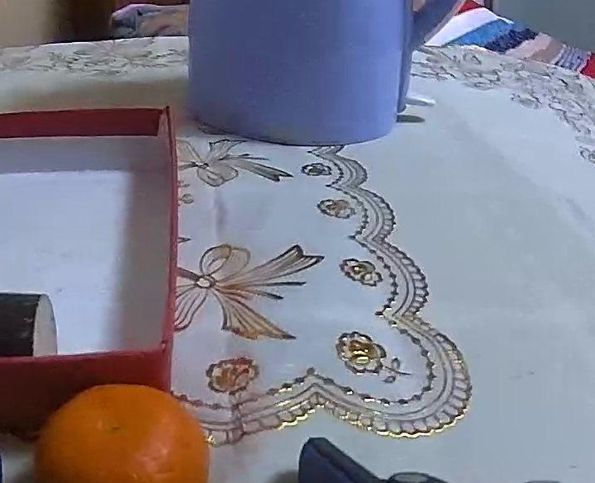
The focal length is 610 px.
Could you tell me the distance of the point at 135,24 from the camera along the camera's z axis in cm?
111.0

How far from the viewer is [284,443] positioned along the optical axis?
17.4 cm

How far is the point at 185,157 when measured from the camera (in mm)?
347

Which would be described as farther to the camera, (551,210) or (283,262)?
(551,210)

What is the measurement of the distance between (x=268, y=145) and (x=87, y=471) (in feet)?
0.90

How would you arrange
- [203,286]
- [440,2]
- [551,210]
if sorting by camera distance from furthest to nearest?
[440,2]
[551,210]
[203,286]

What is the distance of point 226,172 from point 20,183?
11.1 centimetres

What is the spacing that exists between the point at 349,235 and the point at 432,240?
1.64 inches

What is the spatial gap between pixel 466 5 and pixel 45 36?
1279mm

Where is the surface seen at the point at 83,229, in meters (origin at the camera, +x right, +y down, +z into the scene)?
(-0.095, -0.006, 0.265)

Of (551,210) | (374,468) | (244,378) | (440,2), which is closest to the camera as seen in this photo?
(374,468)

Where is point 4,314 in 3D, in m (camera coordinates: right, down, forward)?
(-0.083, 0.020, 0.161)

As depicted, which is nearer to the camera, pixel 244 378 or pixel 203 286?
pixel 244 378

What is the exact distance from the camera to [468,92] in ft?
1.76

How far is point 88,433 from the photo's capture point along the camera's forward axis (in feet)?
0.43

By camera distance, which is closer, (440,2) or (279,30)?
(279,30)

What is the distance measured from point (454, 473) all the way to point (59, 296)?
15.6 centimetres

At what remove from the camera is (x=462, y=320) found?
23.8 cm

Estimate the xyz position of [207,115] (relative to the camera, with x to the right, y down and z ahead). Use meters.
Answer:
(-0.058, -0.085, 0.404)

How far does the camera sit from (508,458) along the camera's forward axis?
0.18m

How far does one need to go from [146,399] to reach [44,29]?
1.22 meters

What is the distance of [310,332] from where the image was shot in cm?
22.0

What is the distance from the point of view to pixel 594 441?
0.614ft
